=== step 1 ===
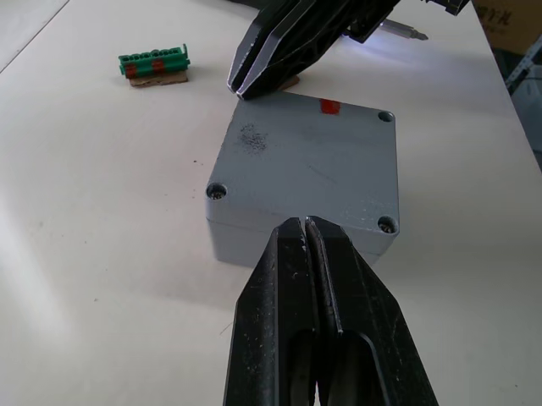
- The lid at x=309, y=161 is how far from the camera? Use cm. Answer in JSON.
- {"result_cm": 14.2}
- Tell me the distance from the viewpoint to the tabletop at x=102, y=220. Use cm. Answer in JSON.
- {"result_cm": 18.1}
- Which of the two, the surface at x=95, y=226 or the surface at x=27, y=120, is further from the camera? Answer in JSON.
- {"result": "surface at x=27, y=120"}
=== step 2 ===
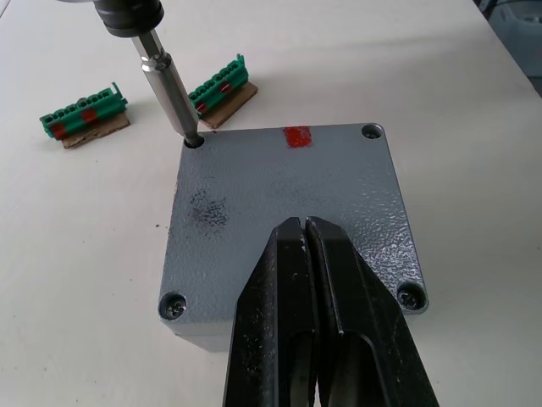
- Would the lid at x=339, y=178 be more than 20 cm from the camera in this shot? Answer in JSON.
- {"result": false}
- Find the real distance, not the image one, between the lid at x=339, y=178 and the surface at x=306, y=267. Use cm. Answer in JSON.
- {"result_cm": 5.1}
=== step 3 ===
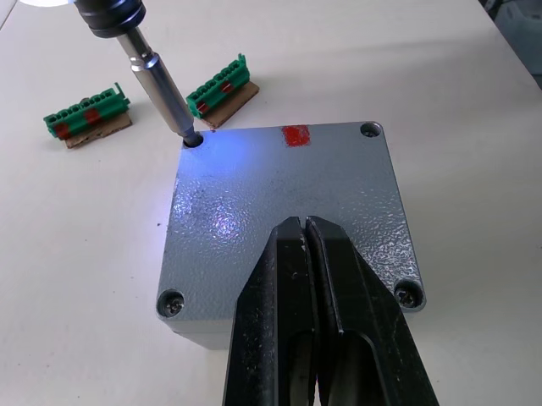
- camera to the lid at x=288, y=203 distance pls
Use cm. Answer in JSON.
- {"result_cm": 10.7}
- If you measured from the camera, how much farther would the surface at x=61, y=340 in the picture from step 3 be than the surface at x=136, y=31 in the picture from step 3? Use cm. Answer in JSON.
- {"result_cm": 5.7}
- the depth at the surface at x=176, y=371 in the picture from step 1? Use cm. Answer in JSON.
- {"result_cm": 14.4}
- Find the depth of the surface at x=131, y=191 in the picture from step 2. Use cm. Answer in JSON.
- {"result_cm": 18.5}
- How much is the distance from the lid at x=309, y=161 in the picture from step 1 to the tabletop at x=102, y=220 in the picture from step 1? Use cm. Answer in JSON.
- {"result_cm": 11.8}
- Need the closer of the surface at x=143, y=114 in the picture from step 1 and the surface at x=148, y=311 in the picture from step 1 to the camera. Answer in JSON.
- {"result": "surface at x=148, y=311 in the picture from step 1"}
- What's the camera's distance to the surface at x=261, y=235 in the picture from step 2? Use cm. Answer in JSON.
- {"result_cm": 10.6}
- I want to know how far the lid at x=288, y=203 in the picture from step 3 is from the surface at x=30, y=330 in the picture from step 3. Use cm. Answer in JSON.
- {"result_cm": 13.6}
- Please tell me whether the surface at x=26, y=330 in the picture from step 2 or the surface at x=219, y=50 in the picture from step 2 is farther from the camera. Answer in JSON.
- {"result": "surface at x=219, y=50 in the picture from step 2"}
